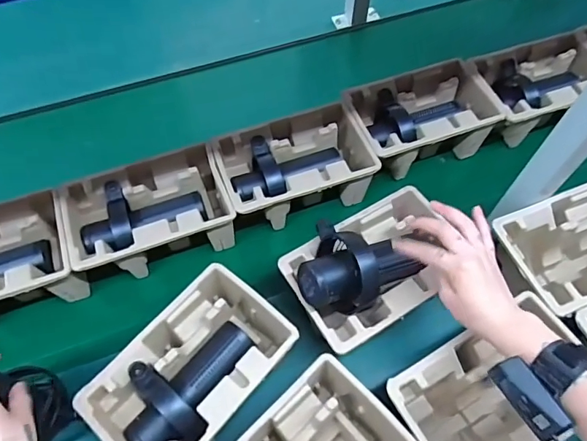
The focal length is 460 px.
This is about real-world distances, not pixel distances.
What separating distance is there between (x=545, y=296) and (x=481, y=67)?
1.339ft

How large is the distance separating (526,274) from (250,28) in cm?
73.1

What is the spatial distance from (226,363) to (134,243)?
0.203 m

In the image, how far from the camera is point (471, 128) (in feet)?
2.316

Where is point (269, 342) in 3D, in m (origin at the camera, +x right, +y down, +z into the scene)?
(-0.034, 0.168, 0.630)

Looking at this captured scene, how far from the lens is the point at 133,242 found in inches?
24.08

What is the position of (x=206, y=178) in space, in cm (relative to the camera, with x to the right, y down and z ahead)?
(-13.7, -6.6, 71.5)

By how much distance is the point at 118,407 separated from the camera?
0.531 m

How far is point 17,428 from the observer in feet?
1.360

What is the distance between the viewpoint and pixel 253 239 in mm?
733

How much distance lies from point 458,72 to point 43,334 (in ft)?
2.562

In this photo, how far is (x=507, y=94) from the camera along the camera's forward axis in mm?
757

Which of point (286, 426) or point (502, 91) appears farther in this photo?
point (502, 91)

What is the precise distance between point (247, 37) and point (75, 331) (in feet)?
2.201

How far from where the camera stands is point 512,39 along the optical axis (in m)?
1.166

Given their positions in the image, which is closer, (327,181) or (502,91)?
(327,181)

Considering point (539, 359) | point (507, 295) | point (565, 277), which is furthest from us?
point (565, 277)

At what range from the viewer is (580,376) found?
1.321ft

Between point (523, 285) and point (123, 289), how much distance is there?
560 millimetres

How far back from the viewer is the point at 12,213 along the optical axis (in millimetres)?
664

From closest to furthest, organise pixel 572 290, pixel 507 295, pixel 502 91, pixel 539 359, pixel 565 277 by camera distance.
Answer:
pixel 539 359
pixel 507 295
pixel 572 290
pixel 565 277
pixel 502 91

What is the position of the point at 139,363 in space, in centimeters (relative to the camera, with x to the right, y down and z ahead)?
(-17.7, 16.5, 52.5)
